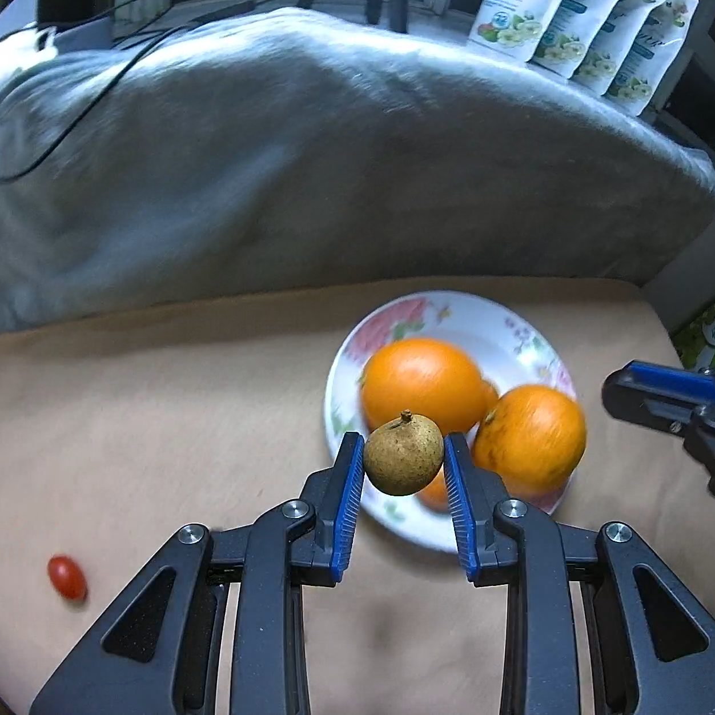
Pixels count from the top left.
**Question:** The flowered white plate @ <485, 327> — depth? No need to be exact. Reply in plain English.
**Answer:** 0.27 meters.

**Question:** The brownish longan @ <403, 454> — how wide is it in reality? No need to be exact. Reply in plain English.
**Answer:** 0.03 meters, roughly.

**Question:** For the brownish longan @ <403, 454> and the grey blanket @ <326, 161>, whose distance to the camera is larger? Reply in plain English.
**Answer:** That's the grey blanket.

**Question:** depth from camera for the tan cushion @ <154, 429>
No need to be exact. Reply in plain English.
**Answer:** About 0.19 meters from the camera.

